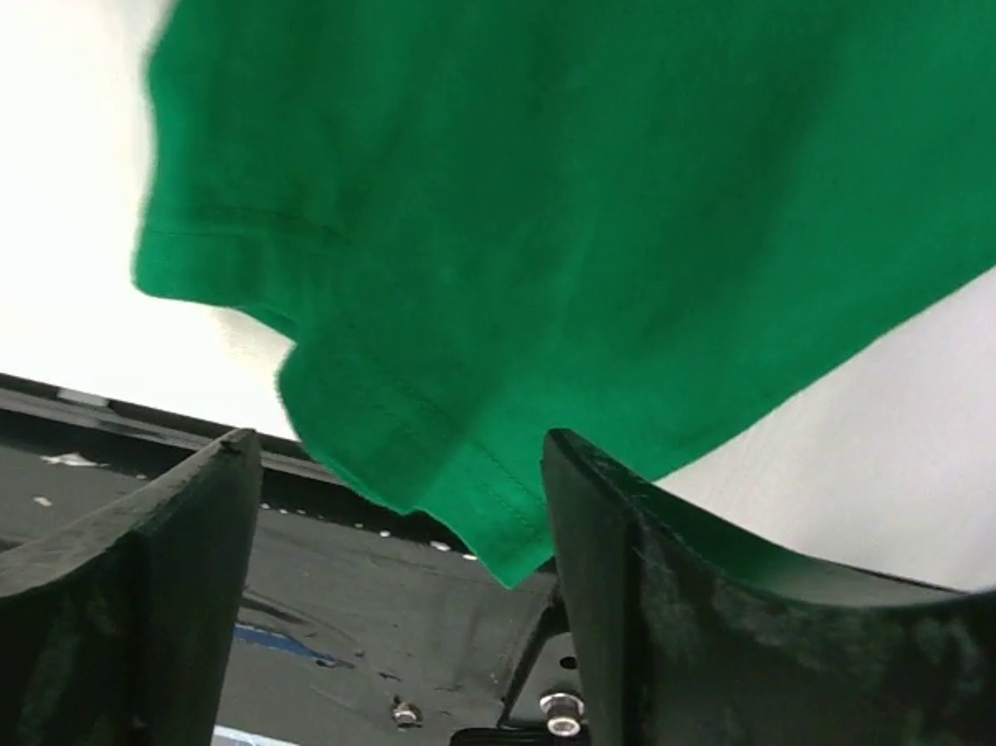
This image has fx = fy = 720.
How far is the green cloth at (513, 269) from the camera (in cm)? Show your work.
Physical size ≈ 17.1 cm
Edge pixels: (136, 269), (988, 269)
Size in pixels = 988 - 136 = 852 px
Distance = focal length * physical size / size in pixels = 720 * 17.1 / 852 = 14.5 cm
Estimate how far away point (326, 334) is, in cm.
15.8
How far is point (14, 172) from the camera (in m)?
0.157
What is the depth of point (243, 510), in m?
0.134
